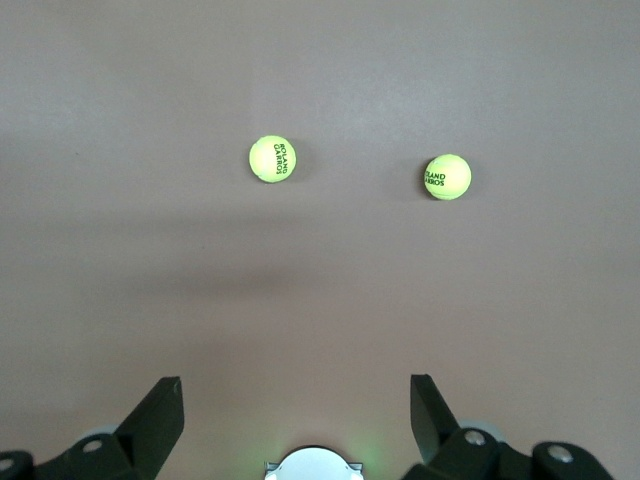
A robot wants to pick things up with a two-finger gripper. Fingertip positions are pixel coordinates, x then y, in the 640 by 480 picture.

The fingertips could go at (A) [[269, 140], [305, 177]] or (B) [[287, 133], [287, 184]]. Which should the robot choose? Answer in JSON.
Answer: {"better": "B", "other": "finger_hits_object"}

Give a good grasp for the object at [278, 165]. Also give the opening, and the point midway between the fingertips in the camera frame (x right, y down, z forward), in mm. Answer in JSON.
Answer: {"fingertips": [[269, 129], [277, 187]], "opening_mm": 87, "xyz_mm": [-74, -126, 588]}

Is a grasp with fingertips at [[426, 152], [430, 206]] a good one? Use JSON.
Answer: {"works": false, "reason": "slips"}

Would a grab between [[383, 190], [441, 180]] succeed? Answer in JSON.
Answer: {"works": false, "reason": "finger_hits_object"}

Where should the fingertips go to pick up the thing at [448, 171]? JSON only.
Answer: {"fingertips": [[438, 204], [452, 148]]}

